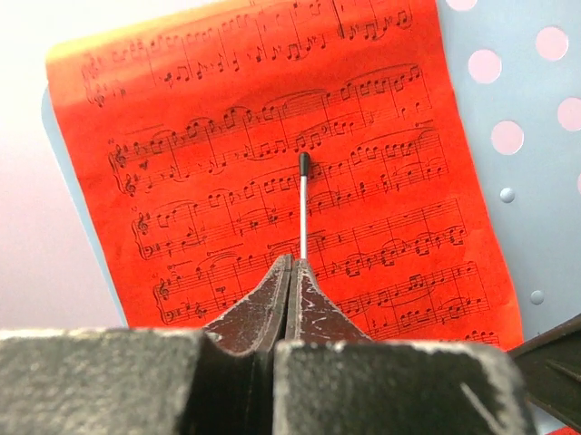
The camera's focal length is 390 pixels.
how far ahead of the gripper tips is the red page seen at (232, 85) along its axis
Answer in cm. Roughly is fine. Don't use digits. eleven centimetres
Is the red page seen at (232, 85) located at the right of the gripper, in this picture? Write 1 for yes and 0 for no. 0
